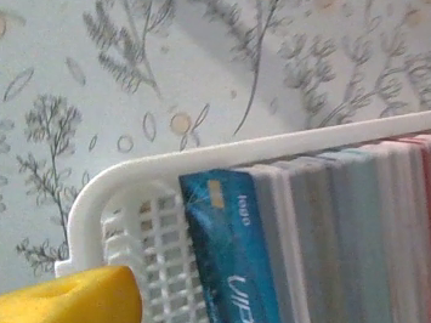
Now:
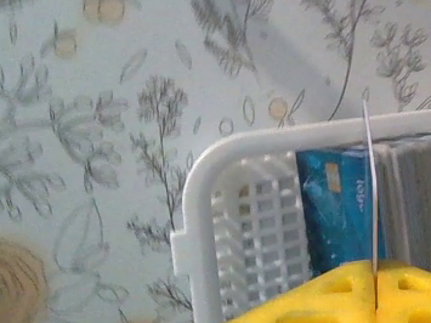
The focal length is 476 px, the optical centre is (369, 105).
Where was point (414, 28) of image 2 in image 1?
[324, 39]
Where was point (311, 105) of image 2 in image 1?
[216, 118]
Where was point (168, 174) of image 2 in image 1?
[61, 194]
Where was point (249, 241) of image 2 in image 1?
[152, 256]
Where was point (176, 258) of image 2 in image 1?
hidden
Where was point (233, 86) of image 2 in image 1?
[132, 102]
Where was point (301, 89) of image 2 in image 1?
[205, 102]
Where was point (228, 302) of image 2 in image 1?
hidden
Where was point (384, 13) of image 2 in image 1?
[292, 25]
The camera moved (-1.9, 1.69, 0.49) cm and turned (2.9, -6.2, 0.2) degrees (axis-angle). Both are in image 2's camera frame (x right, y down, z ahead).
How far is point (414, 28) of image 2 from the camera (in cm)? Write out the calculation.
Match in image 1: (324, 39)
Lens distortion: small
Corrected for the turn = (324, 39) rotated by (-2.9, 6.2, -0.2) degrees = (376, 64)
Disparity in x = 376 - 414 = -38 px
Pixels from centre = 376 - 369 = 7 px
Depth = (focal length × move right - pixels from centre × move ahead) / disparity = (476 × (-1.9) - 7 × 0.49) / (-38) = (-904.4 - 3.43) / (-38) = -907.83 / (-38) = 23.9 cm
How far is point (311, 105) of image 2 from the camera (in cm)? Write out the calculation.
Match in image 1: (216, 118)
Lens distortion: small
Corrected for the turn = (216, 118) rotated by (-2.9, 6.2, -0.2) degrees = (271, 142)
Disparity in x = 271 - 311 = -40 px
Pixels from centre = 271 - 369 = -98 px
Depth = (focal length × move right - pixels from centre × move ahead) / disparity = (476 × (-1.9) - (-98) × 0.49) / (-40) = (-904.4 - (-48.02)) / (-40) = -856.38 / (-40) = 21.4 cm
